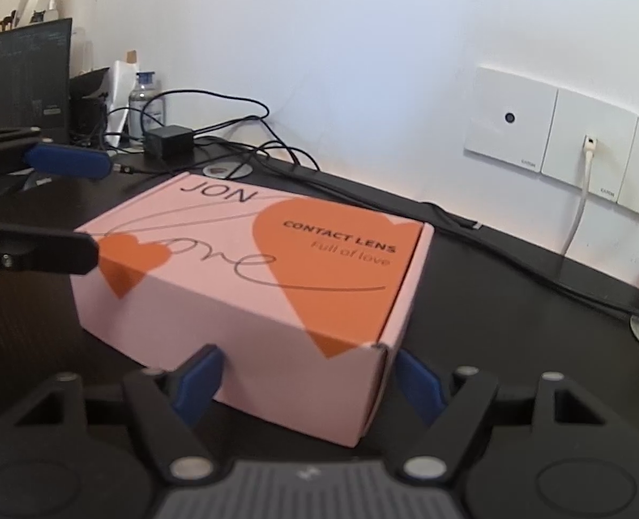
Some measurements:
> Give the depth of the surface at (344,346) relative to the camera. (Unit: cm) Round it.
12 centimeters
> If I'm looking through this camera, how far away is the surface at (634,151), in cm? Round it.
27 centimeters
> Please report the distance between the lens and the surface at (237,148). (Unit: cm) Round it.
54 centimeters
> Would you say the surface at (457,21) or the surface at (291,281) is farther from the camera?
The surface at (457,21)
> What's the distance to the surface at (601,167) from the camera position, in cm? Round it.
30 centimeters
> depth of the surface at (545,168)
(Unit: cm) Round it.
34 centimeters
